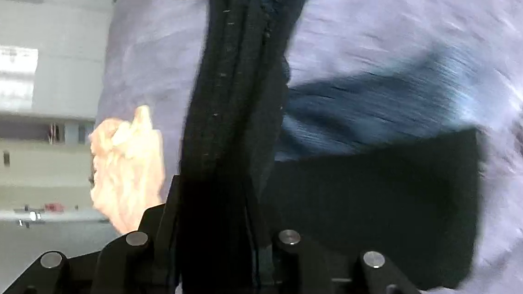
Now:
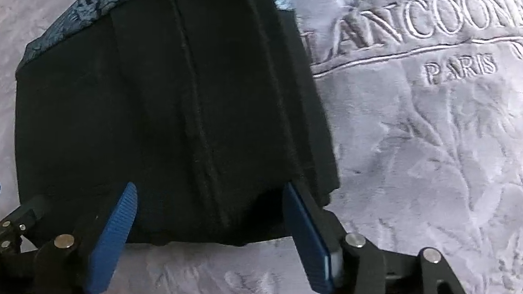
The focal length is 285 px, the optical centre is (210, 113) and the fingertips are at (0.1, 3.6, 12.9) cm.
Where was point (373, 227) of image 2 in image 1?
out of view
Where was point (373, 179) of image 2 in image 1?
[496, 273]
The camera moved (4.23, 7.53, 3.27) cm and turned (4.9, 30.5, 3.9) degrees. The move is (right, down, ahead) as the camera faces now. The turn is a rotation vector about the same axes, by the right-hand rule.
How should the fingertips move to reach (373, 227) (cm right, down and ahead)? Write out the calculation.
In image 1: out of view, so can't triangulate
Depth ≈ 13.5 cm
Right of the camera ≈ 9.4 cm
Down from the camera ≈ 6.6 cm
From the fingertips = (right, down, depth) − fingertips = (9.4, 6.6, 13.5) − (0.1, 3.6, 12.9) = (9.3, 3.0, 0.6) cm
Would the fingertips close on that exact spot? no
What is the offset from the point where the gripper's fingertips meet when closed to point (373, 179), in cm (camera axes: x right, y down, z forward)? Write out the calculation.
In image 1: (496, 273)
Lens distortion: too large to triangulate
Depth ≈ 14.6 cm
Right of the camera ≈ 9.7 cm
Down from the camera ≈ 3.9 cm
From the fingertips = (right, down, depth) − fingertips = (9.7, 3.9, 14.6) − (0.1, 3.6, 12.9) = (9.6, 0.3, 1.7) cm
Would the fingertips close on that exact spot? no
